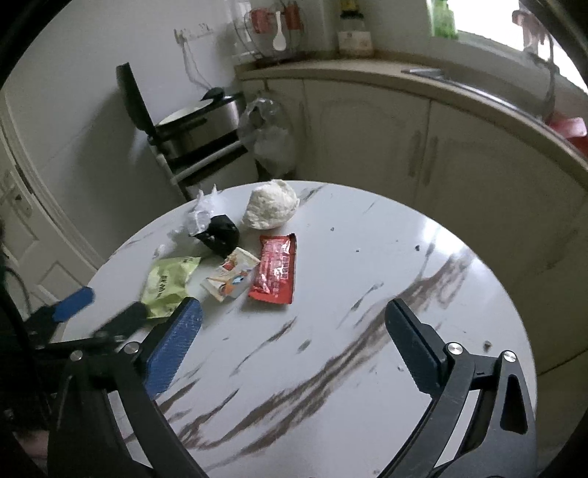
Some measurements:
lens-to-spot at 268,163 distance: 72.1 centimeters
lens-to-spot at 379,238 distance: 20.9 centimeters
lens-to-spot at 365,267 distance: 19.1 centimeters
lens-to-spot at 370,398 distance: 11.9 centimeters
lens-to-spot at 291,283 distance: 19.1 centimeters
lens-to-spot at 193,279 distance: 21.4 centimeters
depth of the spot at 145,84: 61.4 centimeters
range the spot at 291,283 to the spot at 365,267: 6.7 centimeters
